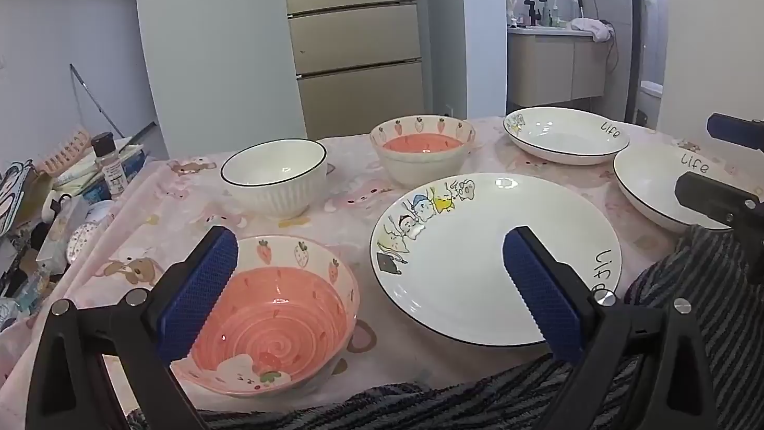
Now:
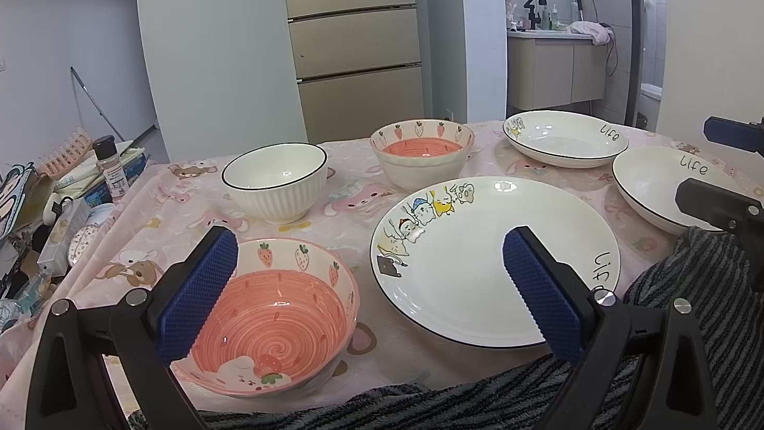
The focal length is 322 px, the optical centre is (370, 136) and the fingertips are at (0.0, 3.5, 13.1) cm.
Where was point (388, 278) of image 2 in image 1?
[388, 276]
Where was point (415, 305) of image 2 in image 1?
[416, 303]
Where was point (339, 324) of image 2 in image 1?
[339, 322]
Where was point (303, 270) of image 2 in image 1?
[303, 267]
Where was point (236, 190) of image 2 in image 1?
[235, 186]
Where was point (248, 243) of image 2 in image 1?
[247, 240]
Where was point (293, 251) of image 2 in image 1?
[292, 248]
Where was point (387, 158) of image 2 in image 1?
[387, 153]
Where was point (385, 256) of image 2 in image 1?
[385, 253]
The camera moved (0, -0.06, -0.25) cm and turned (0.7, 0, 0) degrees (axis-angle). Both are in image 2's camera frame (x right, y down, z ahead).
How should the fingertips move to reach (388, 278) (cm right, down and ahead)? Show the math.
Match in image 1: (388, 276)
Lens distortion: small
Corrected for the turn = (388, 276) rotated by (-0.7, 0, 0) degrees = (388, 281)
Disparity in y = 281 - 278 = 3 px, too small to triangulate
Estimated depth ≈ 21.5 cm
Right of the camera ≈ 1.2 cm
Down from the camera ≈ 10.2 cm
Offset = (right, down, depth) - fingertips = (1.2, 10.2, 21.5) - (0.0, 3.5, 13.1) = (1.2, 6.7, 8.4) cm
Between the fingers? no
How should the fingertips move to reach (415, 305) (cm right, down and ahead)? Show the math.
Match in image 1: (416, 303)
Lens distortion: too large to triangulate
Estimated depth ≈ 19.7 cm
Right of the camera ≈ 3.1 cm
Down from the camera ≈ 11.6 cm
Offset = (right, down, depth) - fingertips = (3.1, 11.6, 19.7) - (0.0, 3.5, 13.1) = (3.1, 8.1, 6.6) cm
Between the fingers? no
